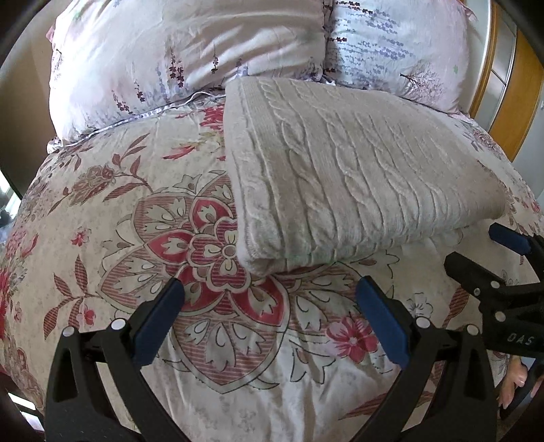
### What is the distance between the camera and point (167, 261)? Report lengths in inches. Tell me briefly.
The estimated depth of point (167, 261) from the camera is 4.8 in.

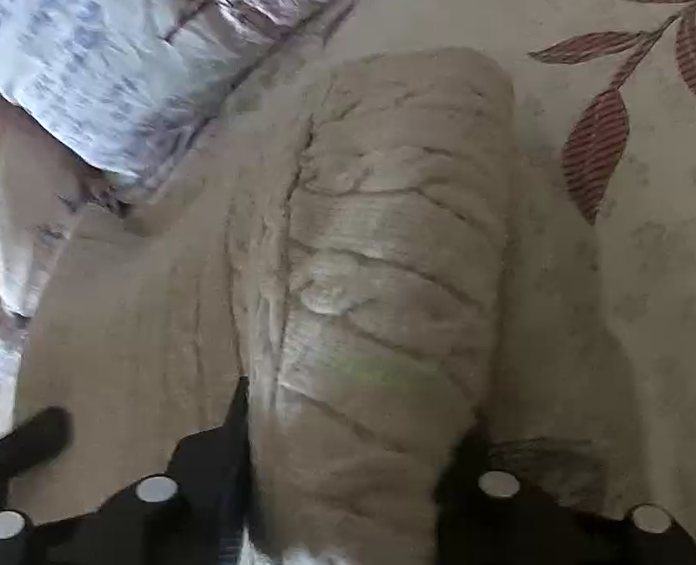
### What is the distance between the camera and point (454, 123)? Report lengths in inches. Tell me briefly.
The estimated depth of point (454, 123) from the camera is 4.2 in.

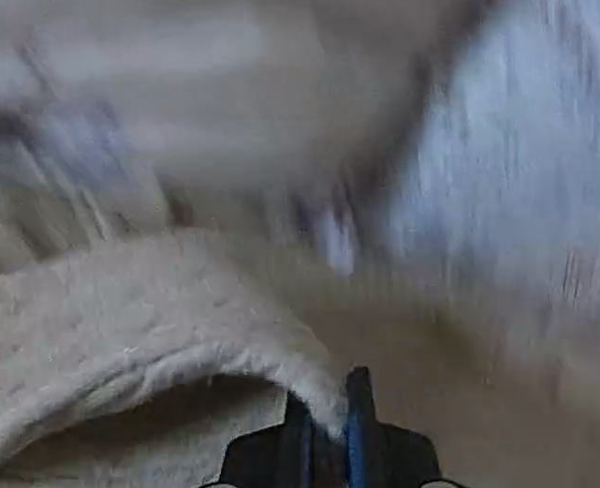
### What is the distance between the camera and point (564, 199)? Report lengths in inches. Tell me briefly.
The estimated depth of point (564, 199) from the camera is 13.3 in.

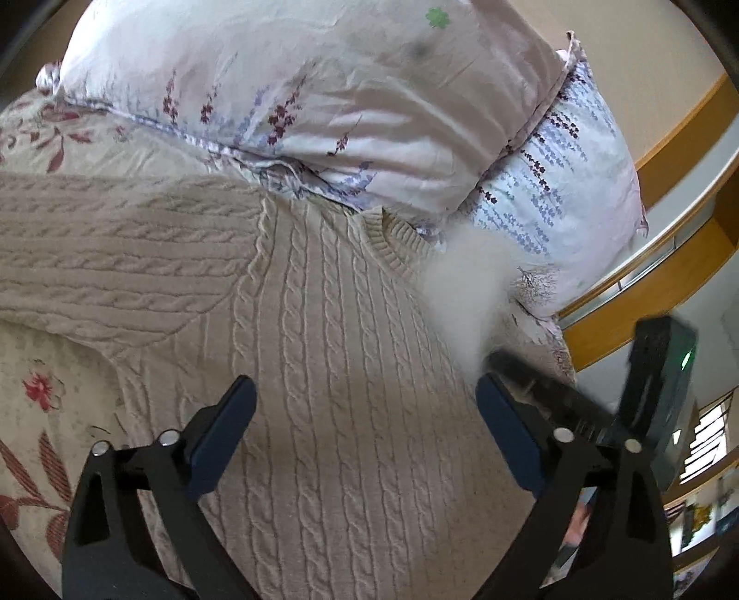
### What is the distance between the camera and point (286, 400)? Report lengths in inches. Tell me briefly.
The estimated depth of point (286, 400) from the camera is 5.5 in.

